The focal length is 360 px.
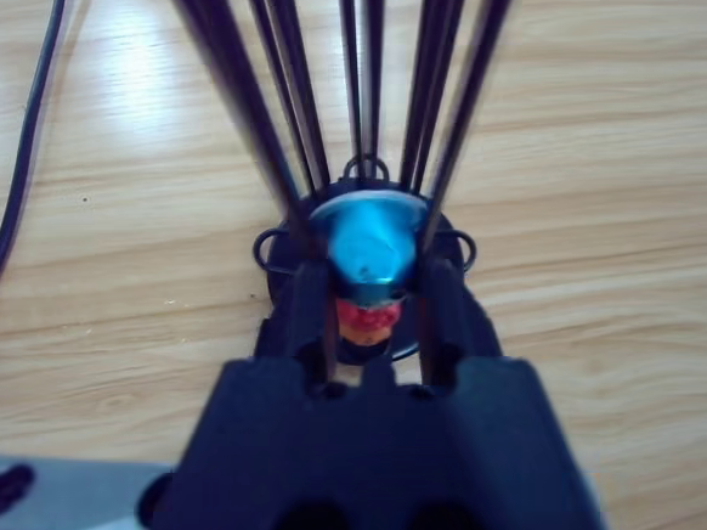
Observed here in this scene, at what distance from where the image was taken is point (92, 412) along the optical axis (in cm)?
18.5

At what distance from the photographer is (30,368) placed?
0.632ft

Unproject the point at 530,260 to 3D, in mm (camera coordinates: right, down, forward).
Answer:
(106, -3, 210)

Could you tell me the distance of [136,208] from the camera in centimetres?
22.3

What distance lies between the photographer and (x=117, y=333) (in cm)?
19.8

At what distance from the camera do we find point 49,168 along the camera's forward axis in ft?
0.76

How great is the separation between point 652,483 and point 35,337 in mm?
332

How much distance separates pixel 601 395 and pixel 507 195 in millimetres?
127

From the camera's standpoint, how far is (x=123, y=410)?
0.19 metres

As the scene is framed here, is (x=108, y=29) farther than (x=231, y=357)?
Yes

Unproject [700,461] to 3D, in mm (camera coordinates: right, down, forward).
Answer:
(184, 105, 172)

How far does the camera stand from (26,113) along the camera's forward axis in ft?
0.79

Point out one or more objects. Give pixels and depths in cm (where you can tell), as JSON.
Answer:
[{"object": "blue capsule", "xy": [367, 251], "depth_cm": 10.0}, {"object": "dark cable", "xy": [27, 137]}]

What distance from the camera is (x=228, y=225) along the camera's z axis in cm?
21.9

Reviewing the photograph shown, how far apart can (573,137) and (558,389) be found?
16.7 centimetres

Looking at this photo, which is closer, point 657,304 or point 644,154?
point 657,304

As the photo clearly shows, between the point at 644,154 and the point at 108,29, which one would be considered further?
the point at 108,29

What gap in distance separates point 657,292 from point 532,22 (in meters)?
0.22
